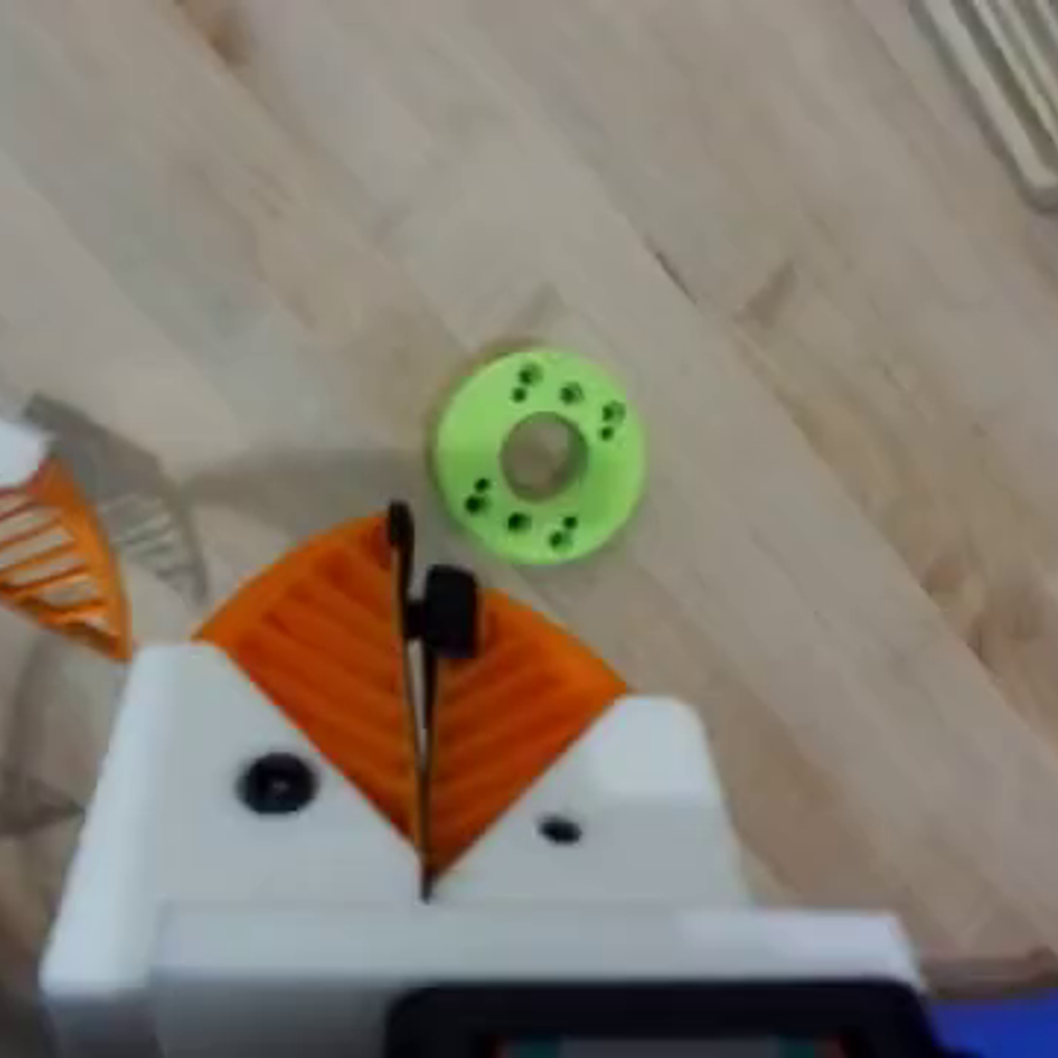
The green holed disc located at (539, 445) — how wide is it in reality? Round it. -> 3 inches
